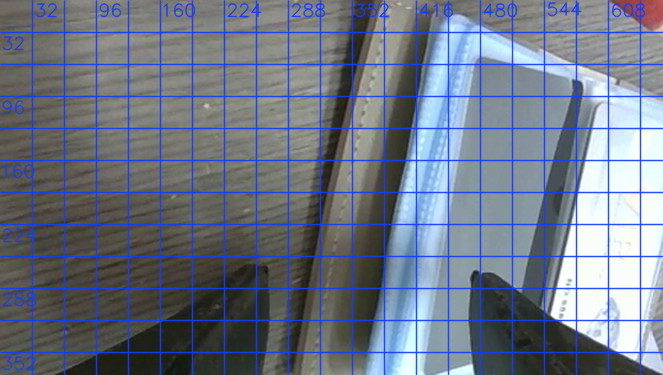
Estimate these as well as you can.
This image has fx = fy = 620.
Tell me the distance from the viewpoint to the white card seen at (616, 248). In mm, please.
From where the picture was taken, the white card seen at (616, 248) is about 208 mm away.
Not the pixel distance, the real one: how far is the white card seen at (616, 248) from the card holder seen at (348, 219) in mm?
The vector from the white card seen at (616, 248) to the card holder seen at (348, 219) has a length of 105 mm.
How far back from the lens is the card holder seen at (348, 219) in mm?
The range from the camera to the card holder seen at (348, 219) is 163 mm.
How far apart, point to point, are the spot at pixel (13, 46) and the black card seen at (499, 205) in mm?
The spot at pixel (13, 46) and the black card seen at (499, 205) sit about 124 mm from each other.
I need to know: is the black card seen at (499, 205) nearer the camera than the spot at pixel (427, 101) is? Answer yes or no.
No
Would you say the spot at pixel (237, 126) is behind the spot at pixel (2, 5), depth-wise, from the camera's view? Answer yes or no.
Yes
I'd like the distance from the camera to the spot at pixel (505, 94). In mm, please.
From where the picture was taken, the spot at pixel (505, 94) is about 164 mm away.
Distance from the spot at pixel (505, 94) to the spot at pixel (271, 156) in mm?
The segment joining the spot at pixel (271, 156) and the spot at pixel (505, 94) has a length of 64 mm.
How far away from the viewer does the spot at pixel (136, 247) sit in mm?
Looking through the camera, the spot at pixel (136, 247) is about 137 mm away.
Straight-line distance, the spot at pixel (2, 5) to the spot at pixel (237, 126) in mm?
As the crow flies, the spot at pixel (2, 5) to the spot at pixel (237, 126) is 50 mm.
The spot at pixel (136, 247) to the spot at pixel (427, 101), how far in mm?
The spot at pixel (136, 247) and the spot at pixel (427, 101) are 75 mm apart.
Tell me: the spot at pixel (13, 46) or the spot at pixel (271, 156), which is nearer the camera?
In this photo, of the spot at pixel (13, 46) and the spot at pixel (271, 156), the one closer to the camera is the spot at pixel (13, 46).
